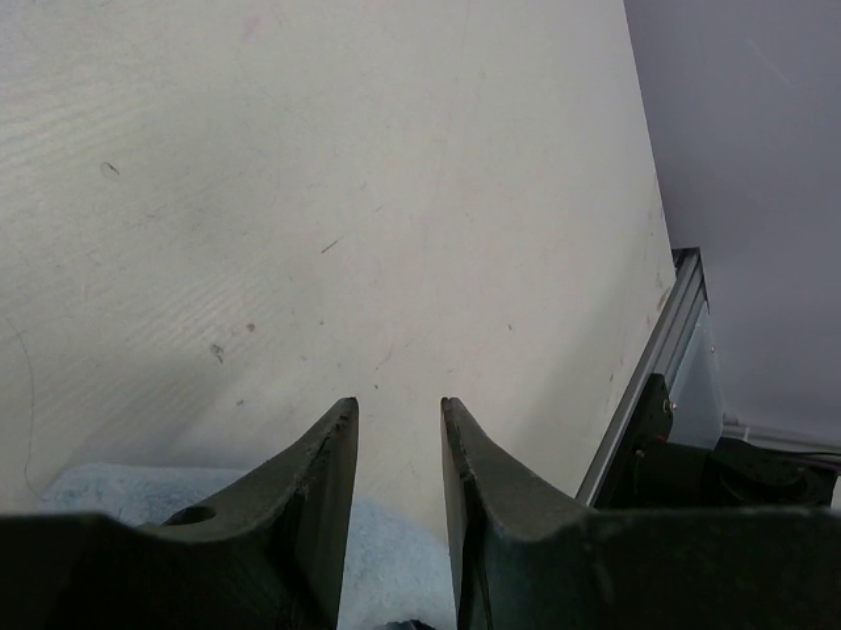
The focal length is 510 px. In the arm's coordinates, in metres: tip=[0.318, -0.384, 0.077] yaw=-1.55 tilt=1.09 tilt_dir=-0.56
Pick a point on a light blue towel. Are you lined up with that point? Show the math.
Light blue towel: at (398, 580)
Where the gripper would land, going straight down: (276, 382)
Gap right in the picture ≈ 0.038 m
Gap up in the picture ≈ -0.081 m
Picture right, in the arm's axes = (cos(yaw), sin(yaw)) = (cos(-1.55), sin(-1.55)) = (0.021, -1.000)
Picture up, in the arm's axes = (-sin(yaw), cos(yaw)) = (1.000, 0.021)
Move = gap right × picture right + gap up × picture up = 0.038 × (0.021, -1.000) + (-0.081) × (1.000, 0.021) = (-0.080, -0.040) m
Goal = tip + move = (0.318, -0.384) + (-0.080, -0.040) = (0.238, -0.424) m
Length of the move = √((-0.080)² + (-0.040)²) = 0.089 m
Lined up (within 0.02 m)? 0.089 ≥ 0.02, so no
